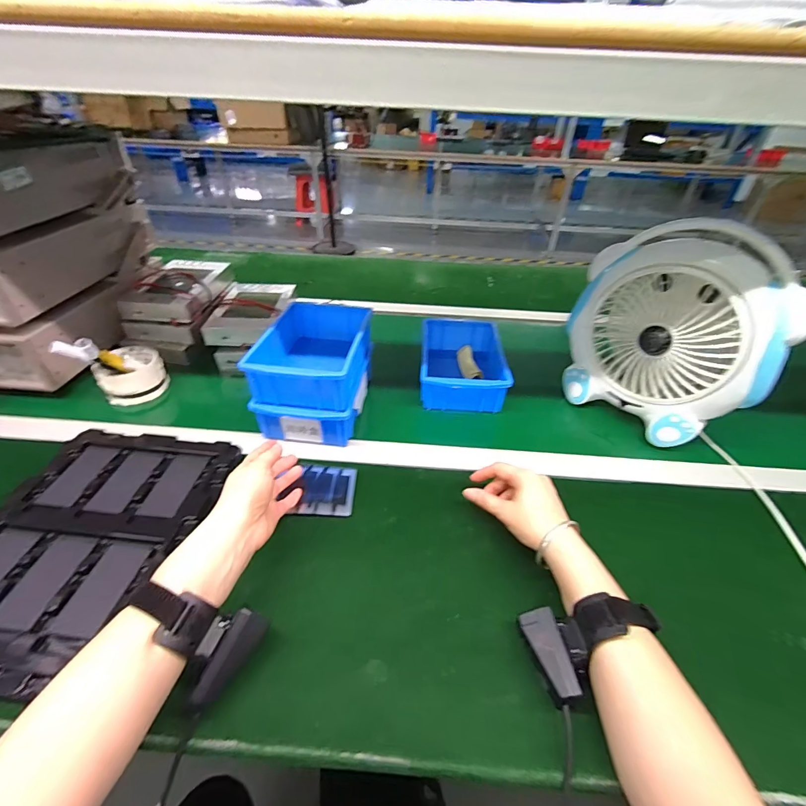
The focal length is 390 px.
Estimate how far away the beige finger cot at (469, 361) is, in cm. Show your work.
Edges: (464, 345), (479, 379)
Real span ≈ 6.8 cm
Span in pixels = √((479 - 464)² + (379 - 345)²) = 37 px
Distance = focal length × real span / span in pixels = 390 × 6.8 / 37 = 71.7 cm
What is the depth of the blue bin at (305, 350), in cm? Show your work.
Edges: (241, 360), (370, 360)
Real span ≈ 18.9 cm
Span in pixels = 370 - 241 = 129 px
Distance = focal length × real span / span in pixels = 390 × 18.9 / 129 = 57.1 cm
